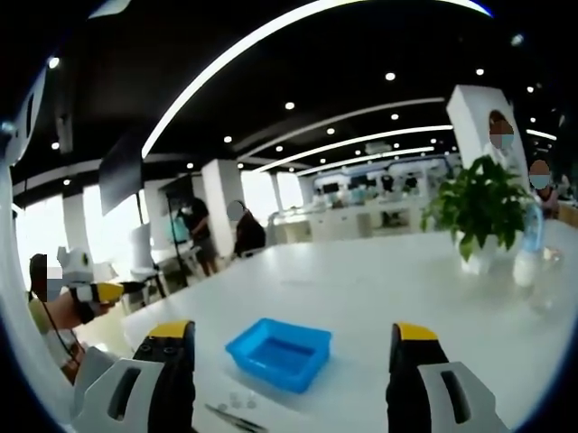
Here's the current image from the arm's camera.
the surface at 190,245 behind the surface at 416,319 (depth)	1.90 m
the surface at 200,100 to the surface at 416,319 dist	3.02 m
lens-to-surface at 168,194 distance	1.64 m
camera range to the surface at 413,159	3.95 m
